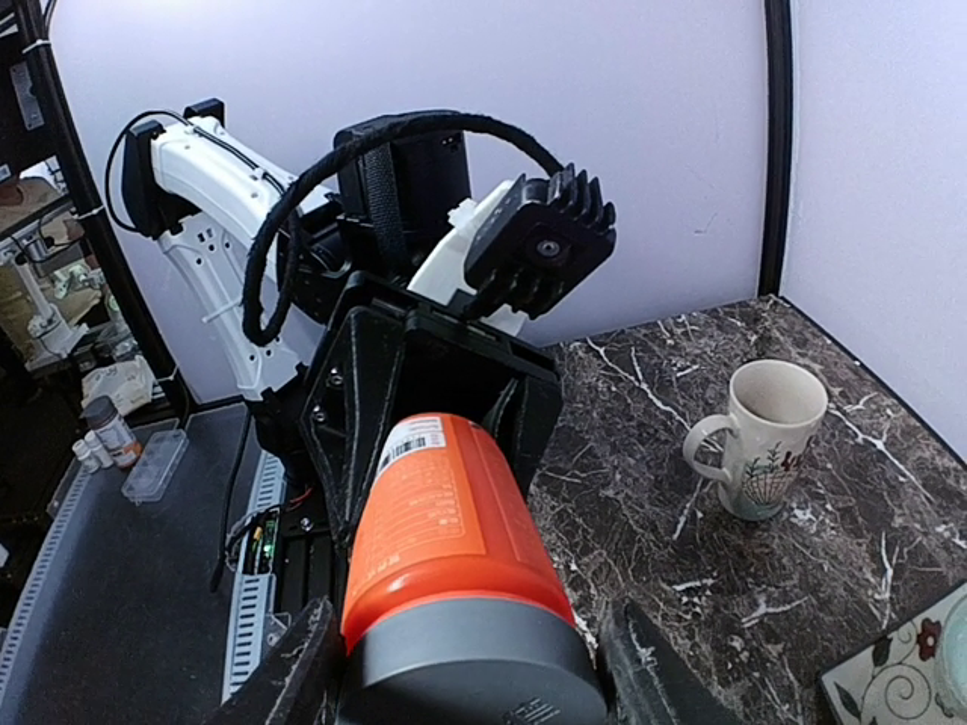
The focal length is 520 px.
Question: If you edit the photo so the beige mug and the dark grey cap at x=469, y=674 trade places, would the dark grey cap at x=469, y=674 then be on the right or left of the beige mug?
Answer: right

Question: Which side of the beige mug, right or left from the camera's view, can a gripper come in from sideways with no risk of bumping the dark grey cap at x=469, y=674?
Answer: right

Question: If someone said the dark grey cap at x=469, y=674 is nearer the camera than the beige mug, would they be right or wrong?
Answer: right

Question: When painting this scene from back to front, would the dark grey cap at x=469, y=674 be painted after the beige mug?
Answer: yes

